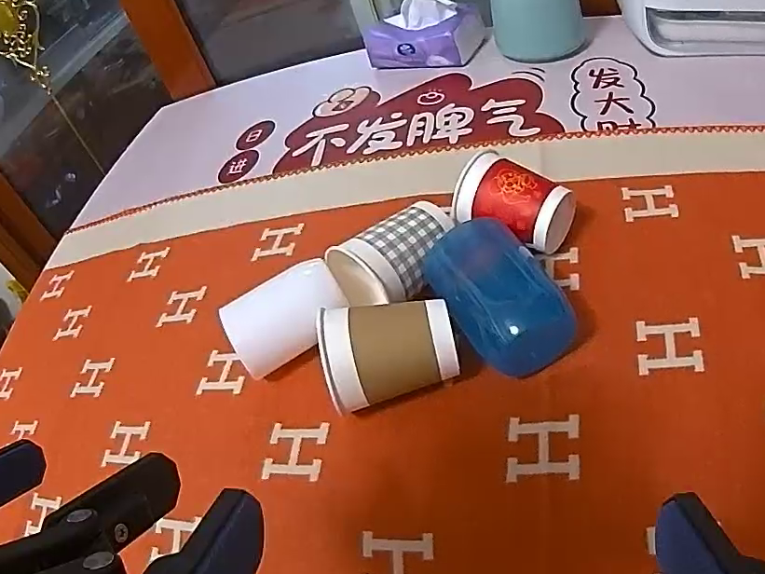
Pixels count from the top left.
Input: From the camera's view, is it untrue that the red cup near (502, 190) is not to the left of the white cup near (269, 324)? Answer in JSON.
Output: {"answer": "no"}
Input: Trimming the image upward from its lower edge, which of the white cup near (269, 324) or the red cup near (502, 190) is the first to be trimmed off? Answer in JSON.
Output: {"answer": "the white cup"}
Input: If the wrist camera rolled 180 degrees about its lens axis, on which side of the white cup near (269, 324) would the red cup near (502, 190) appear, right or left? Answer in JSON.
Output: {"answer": "left"}
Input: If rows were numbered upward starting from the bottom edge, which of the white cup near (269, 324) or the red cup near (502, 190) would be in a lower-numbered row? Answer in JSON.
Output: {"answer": "the white cup"}
